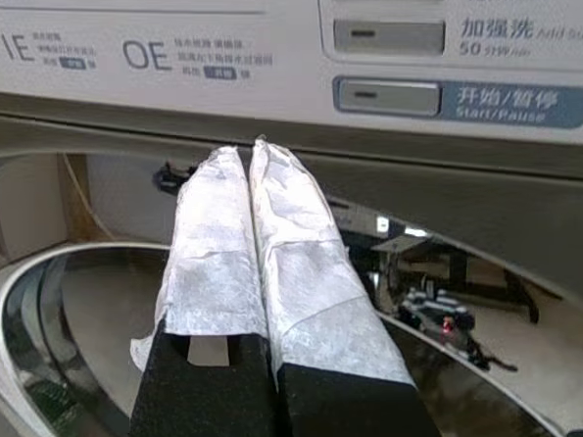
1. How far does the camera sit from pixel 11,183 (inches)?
about 13.0 inches
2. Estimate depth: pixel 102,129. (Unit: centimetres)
about 25.3 centimetres
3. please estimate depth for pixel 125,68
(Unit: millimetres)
about 220 millimetres
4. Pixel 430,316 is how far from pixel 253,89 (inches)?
about 5.2 inches
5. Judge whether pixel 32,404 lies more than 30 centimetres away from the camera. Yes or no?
yes
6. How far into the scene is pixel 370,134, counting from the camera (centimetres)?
about 21.4 centimetres
